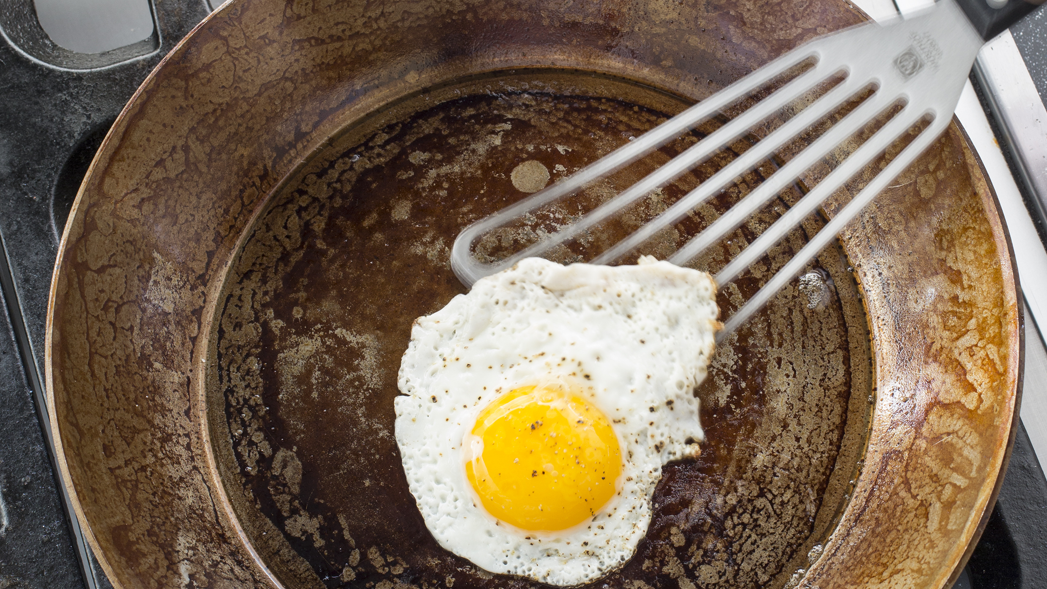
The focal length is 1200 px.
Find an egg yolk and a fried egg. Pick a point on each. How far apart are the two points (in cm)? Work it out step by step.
Egg yolk: at (543, 459), depth: about 32.5 cm
Fried egg: at (554, 411), depth: about 33.0 cm
Offset across the image: about 1.3 cm
Depth offset = 33.0 - 32.5 = 0.5 cm
Total distance = sqrt(offset across the image^2 + depth offset^2) = sqrt(1.3^2 + 0.5^2) = 1.4 cm
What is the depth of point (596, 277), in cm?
34.4
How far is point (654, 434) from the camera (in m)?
0.34
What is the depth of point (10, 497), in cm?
31.5
